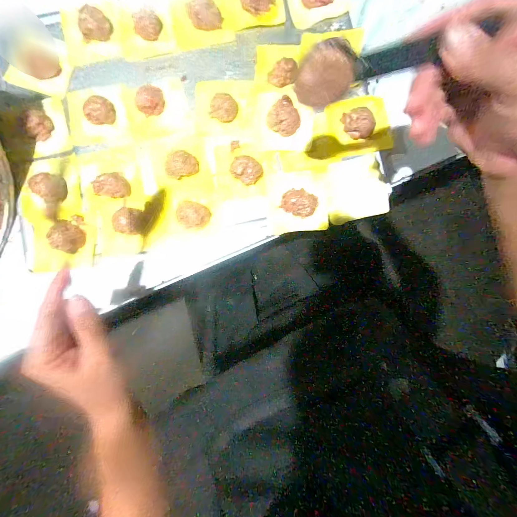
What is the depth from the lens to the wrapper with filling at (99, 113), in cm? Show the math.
Edge pixels: (68, 116), (128, 116)
True size parallel to the image plane ≈ 7.5 cm
Size in pixels = 128 - 68 = 60 px
Focal length ≈ 250 px
Distance from the camera = focal length · true size / size in pixels = 250 · 7.5 / 60 = 31.2 cm
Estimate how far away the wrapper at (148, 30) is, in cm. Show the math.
Edge pixels: (148, 0), (148, 58)
True size parallel to the image plane ≈ 7.5 cm
Size in pixels = 58 - 0 = 58 px
Distance from the camera = focal length · true size / size in pixels = 250 · 7.5 / 58 = 32.3 cm
